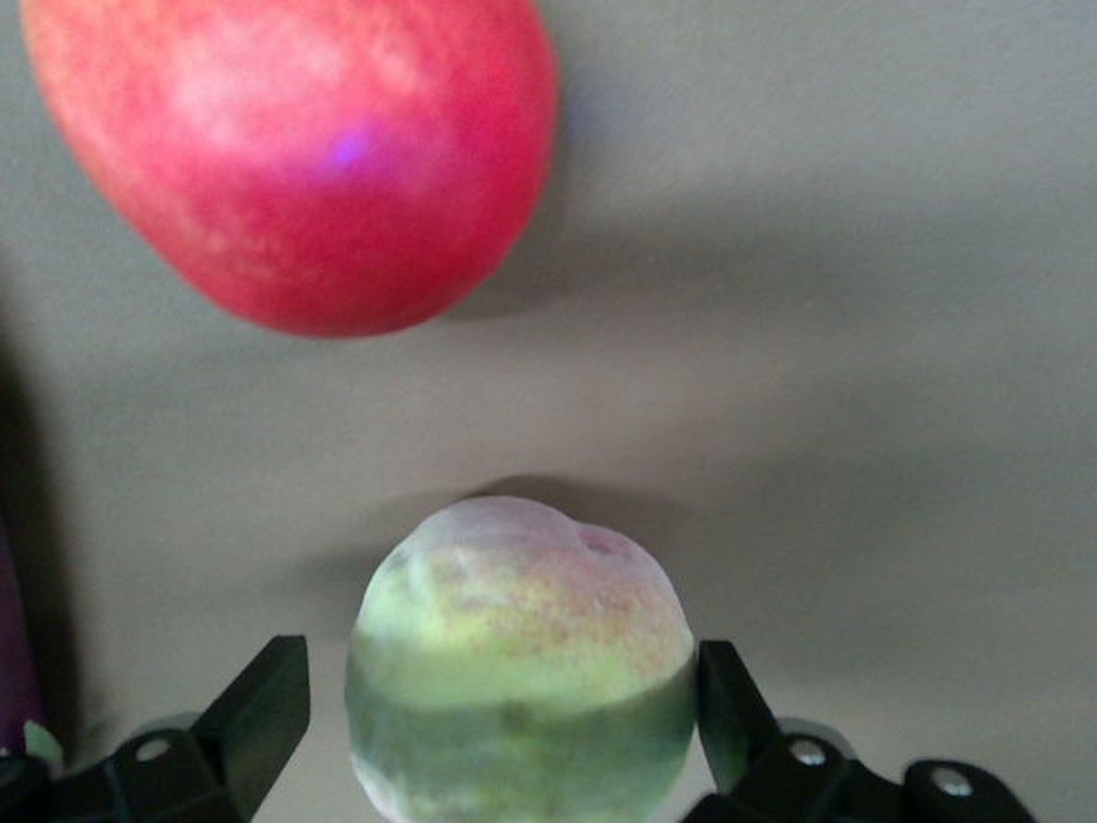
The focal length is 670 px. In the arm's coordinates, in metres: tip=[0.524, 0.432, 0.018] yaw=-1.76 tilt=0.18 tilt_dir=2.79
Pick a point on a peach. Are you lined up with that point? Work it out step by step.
Peach: at (520, 650)
Going straight down, the gripper lands at: (509, 655)
Offset right in the image ~ 0.005 m
Offset up in the image ~ 0.025 m
Image right, in the arm's axes = (cos(yaw), sin(yaw)) = (cos(-1.76), sin(-1.76)) = (-0.188, -0.982)
Image up, in the arm's axes = (-sin(yaw), cos(yaw)) = (0.982, -0.188)
Move = offset right * image right + offset up * image up = 0.005 * (-0.188, -0.982) + 0.025 * (0.982, -0.188) = (0.024, -0.010) m
Target = tip + move = (0.524, 0.432) + (0.024, -0.010) = (0.548, 0.422) m
Distance to move = sqrt(0.024**2 + (-0.010)**2) = 0.026 m
Lined up (within 0.02 m)? 0.026 >= 0.02, so no
